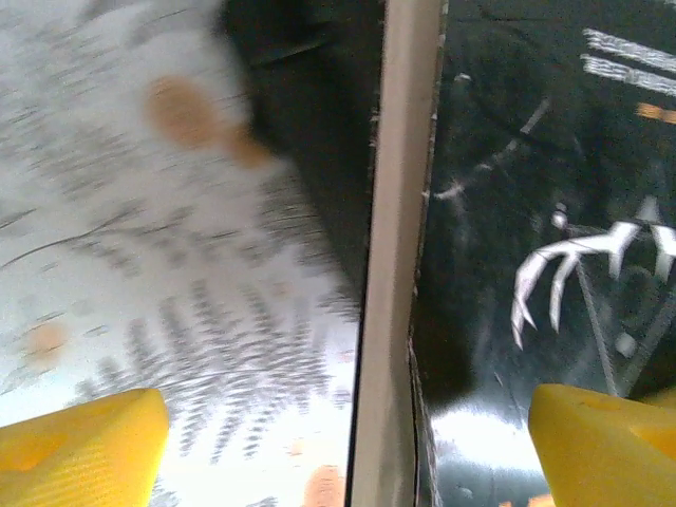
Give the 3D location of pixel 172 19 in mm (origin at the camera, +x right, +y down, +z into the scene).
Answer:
(-93, -130, 225)

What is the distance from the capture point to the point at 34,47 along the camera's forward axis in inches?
6.98

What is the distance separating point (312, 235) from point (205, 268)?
84 millimetres

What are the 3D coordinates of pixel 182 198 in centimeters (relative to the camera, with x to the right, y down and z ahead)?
(-8.5, -3.0, 21.9)

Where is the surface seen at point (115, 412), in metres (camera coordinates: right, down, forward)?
(-0.045, 0.031, 0.081)

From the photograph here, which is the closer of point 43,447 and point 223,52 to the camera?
point 43,447

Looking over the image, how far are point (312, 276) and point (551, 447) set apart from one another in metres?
0.208

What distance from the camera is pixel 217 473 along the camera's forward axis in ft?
0.712

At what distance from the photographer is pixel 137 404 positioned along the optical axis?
8.2 cm

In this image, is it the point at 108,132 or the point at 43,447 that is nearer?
the point at 43,447

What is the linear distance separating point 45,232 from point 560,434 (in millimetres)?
198

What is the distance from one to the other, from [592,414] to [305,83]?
0.228 meters

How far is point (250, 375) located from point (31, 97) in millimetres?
172

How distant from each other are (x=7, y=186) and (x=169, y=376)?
10.9 centimetres

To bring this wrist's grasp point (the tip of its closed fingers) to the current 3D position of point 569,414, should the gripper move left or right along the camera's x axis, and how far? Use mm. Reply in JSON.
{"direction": "right", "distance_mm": 42}

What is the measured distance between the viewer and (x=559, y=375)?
0.109 m

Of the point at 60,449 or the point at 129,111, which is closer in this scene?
the point at 60,449

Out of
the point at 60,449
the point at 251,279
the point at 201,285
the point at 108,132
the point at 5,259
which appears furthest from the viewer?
the point at 251,279

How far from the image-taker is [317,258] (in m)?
0.286

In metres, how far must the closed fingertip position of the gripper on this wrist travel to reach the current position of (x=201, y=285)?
0.151

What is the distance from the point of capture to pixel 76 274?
180 mm

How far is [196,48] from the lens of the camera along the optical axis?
23.4 centimetres

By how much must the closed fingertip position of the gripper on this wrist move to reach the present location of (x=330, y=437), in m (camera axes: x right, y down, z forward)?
(-0.010, 0.090, 0.184)

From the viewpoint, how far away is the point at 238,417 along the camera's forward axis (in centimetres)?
23.0

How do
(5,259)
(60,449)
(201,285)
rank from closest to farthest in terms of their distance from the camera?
(60,449)
(5,259)
(201,285)

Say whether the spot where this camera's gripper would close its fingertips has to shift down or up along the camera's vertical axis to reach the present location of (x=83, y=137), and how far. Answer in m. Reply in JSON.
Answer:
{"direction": "up", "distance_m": 0.088}

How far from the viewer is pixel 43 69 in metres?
0.179
